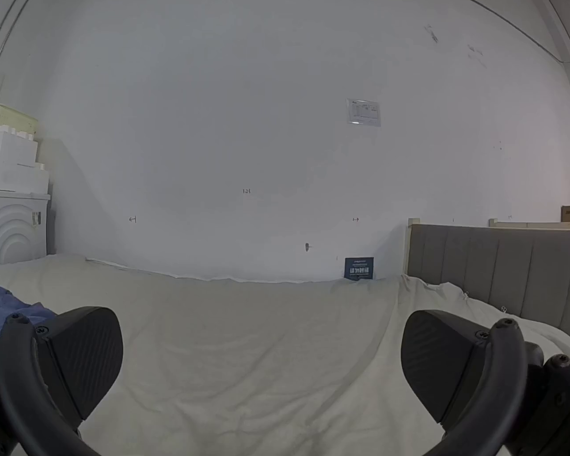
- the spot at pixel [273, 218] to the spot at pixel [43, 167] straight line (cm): 148.1
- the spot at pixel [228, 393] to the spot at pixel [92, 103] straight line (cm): 174.1
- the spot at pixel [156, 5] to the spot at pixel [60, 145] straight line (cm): 122.0
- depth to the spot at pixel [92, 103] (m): 1.151
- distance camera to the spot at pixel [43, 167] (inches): 40.6
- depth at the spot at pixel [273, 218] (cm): 133.0
